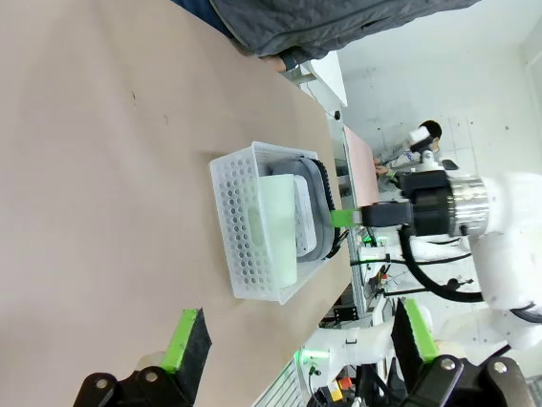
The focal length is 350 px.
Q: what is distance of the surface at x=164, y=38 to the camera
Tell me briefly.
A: Somewhere near 40.8 cm.
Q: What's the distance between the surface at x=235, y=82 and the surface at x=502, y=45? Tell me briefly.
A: Somewhere around 353.6 cm.
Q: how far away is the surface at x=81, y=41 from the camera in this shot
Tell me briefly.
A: Close to 28.1 cm.
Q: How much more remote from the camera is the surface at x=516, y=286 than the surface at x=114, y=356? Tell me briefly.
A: Estimated 14.9 cm.
